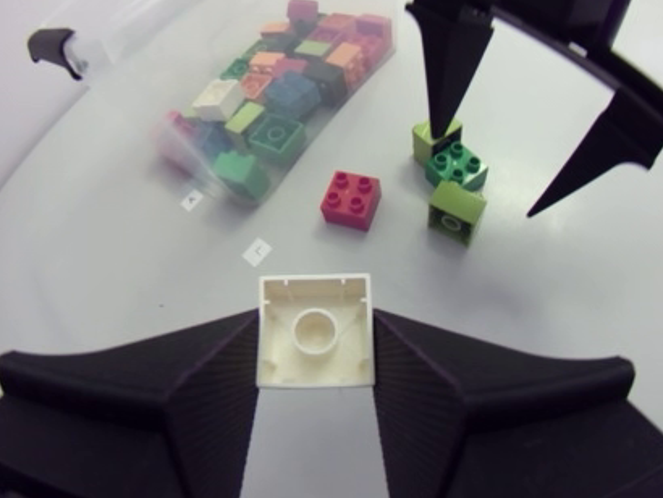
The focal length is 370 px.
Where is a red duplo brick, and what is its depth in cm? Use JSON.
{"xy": [350, 199], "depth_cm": 23.3}
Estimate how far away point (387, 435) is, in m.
0.08
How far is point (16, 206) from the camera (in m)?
0.39
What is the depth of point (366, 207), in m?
0.23
